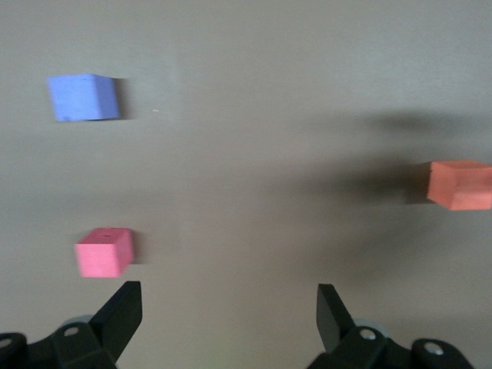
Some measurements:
Q1. With the camera turning rightward, would whatever is at the centre of the current view leave the shot later or earlier than the purple-blue cube near <81, 96>?
A1. Later.

Q2. As the camera sees it, are both 'the gripper isn't left of the purple-blue cube near <81, 96>' and 'the purple-blue cube near <81, 96> isn't right of the gripper' true?
A2. Yes.

Q3. If the image is covered over from the bottom upward, is the purple-blue cube near <81, 96> hidden before the pinkish-red cube near <104, 251>?
A3. No.

Q4. If the camera were rotated 180 degrees about its viewing axis, would the orange block near <460, 184> appear to the left of the gripper?
A4. Yes.

Q5. If the orange block near <460, 184> were removed, would the number of items to the right of the gripper, from the camera's view, go down?
A5. Yes.

